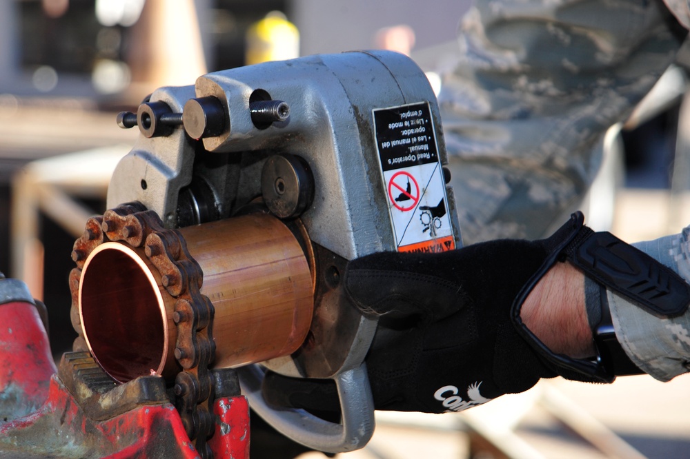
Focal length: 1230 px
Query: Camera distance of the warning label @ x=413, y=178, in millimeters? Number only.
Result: 779
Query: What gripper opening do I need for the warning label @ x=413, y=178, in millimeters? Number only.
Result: 37
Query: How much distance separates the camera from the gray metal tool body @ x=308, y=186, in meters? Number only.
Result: 0.759
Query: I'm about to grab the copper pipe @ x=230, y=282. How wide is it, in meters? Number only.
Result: 0.086
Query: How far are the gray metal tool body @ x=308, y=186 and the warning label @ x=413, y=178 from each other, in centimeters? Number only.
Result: 6.9
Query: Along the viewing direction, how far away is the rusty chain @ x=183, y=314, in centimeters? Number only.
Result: 71.1
